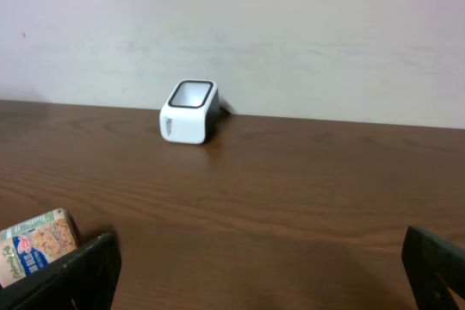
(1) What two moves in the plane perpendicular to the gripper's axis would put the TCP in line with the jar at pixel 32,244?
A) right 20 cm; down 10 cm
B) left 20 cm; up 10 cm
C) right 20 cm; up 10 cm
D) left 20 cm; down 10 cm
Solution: D) left 20 cm; down 10 cm
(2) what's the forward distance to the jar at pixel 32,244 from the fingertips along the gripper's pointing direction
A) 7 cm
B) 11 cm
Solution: B) 11 cm
